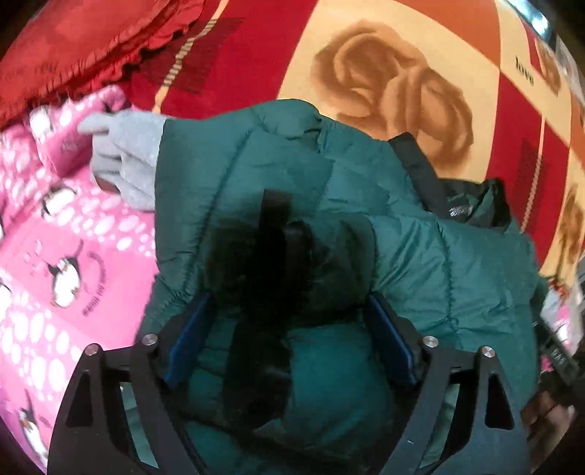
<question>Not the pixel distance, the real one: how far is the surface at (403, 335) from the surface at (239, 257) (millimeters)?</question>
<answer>It's about 78 millimeters.</answer>
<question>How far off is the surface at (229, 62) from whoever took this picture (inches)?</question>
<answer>Maybe 7.2 inches.</answer>
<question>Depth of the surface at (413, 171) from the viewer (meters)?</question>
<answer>Looks like 0.173 meters.</answer>
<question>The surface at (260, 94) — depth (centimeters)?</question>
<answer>The camera is 19.4 centimeters from the surface at (260, 94).</answer>
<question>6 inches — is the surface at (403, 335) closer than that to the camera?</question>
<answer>yes</answer>
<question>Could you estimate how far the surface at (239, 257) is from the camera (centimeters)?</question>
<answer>Somewhere near 10.2 centimeters.</answer>
